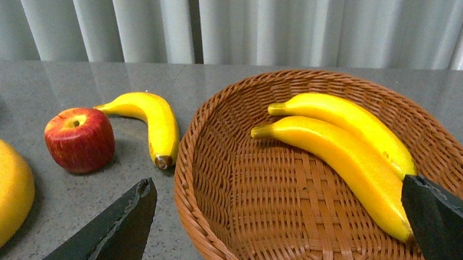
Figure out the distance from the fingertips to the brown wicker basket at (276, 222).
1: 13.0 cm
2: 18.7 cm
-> 2: 18.7 cm
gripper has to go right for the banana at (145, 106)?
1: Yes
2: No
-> 2: No
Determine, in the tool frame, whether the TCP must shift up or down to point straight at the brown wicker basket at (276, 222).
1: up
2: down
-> 2: down
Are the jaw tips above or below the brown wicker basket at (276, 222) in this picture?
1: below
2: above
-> 2: above
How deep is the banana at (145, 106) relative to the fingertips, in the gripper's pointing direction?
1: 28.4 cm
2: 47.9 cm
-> 1: 28.4 cm
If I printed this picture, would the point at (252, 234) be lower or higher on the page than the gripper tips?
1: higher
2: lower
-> 2: lower
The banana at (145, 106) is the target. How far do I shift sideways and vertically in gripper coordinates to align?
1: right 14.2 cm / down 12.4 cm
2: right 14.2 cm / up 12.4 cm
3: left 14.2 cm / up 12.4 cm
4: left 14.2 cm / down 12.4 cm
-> 4: left 14.2 cm / down 12.4 cm
